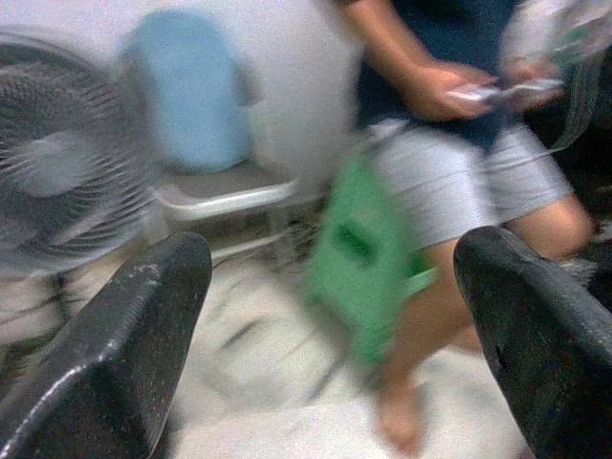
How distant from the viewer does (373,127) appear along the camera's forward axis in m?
0.81

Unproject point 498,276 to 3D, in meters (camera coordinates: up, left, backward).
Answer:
(-0.010, -0.040, -0.081)

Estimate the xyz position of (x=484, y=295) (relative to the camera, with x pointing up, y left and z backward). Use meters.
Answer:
(-0.015, -0.040, -0.088)

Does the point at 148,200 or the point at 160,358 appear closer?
the point at 160,358

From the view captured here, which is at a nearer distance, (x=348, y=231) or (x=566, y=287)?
(x=566, y=287)

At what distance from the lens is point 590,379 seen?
58 mm

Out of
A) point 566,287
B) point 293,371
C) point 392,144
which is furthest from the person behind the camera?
point 293,371

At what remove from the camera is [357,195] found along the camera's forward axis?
101.2cm

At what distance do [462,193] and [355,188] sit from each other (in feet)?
1.13

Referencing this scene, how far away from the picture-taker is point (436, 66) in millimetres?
731

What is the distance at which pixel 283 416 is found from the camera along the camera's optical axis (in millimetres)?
907

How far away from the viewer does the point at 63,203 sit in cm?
45.7

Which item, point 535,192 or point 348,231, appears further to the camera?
point 348,231

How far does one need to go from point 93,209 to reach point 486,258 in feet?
1.66

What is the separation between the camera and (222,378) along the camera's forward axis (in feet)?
3.17

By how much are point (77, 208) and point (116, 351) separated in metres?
0.49

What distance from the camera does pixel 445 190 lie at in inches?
28.23

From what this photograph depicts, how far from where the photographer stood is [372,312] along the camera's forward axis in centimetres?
101.0

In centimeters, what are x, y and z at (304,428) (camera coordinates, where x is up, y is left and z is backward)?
(-45.5, 0.8, -88.8)

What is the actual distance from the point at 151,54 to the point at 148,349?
3.699 ft

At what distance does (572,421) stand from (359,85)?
871mm

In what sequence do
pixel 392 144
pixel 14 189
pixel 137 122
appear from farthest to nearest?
pixel 392 144 → pixel 137 122 → pixel 14 189

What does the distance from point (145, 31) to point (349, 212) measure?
0.72 m
